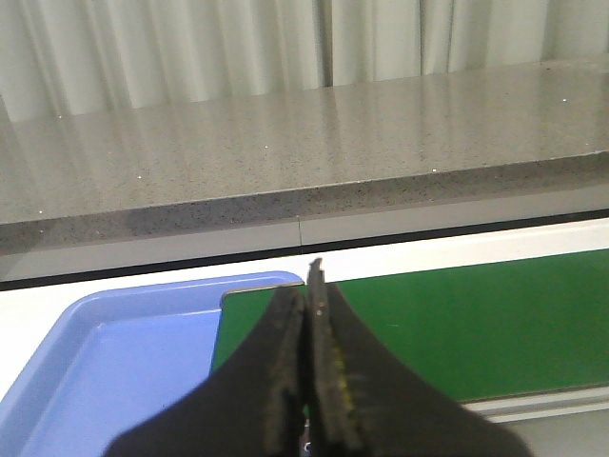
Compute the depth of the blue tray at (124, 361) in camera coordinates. 44.9 cm
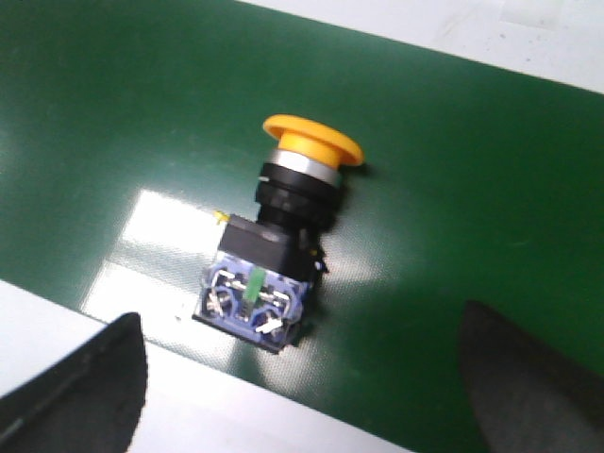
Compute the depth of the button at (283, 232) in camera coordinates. 15.7 cm
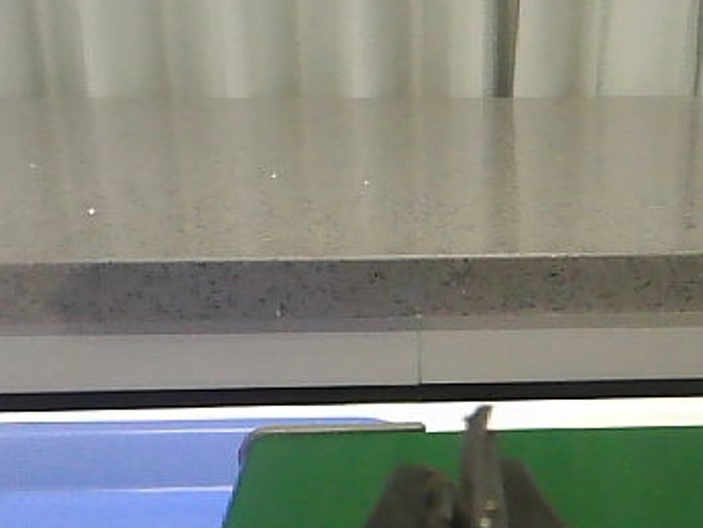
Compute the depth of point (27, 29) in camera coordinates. 106.0 cm
